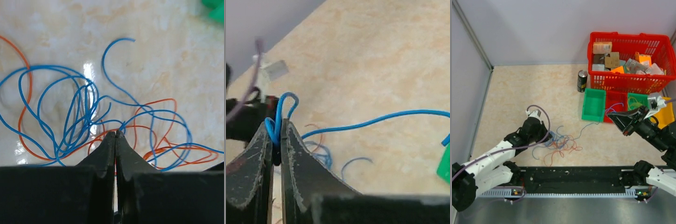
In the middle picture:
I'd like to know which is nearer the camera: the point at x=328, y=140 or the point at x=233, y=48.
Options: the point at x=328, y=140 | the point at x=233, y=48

the point at x=328, y=140

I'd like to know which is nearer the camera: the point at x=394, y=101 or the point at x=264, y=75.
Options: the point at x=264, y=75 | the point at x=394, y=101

the point at x=264, y=75

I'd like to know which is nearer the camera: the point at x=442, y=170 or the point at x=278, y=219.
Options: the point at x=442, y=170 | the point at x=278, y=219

the point at x=278, y=219

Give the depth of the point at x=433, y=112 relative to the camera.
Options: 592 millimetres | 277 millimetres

592 millimetres

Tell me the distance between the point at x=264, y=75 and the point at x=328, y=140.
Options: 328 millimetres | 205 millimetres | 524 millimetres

205 millimetres

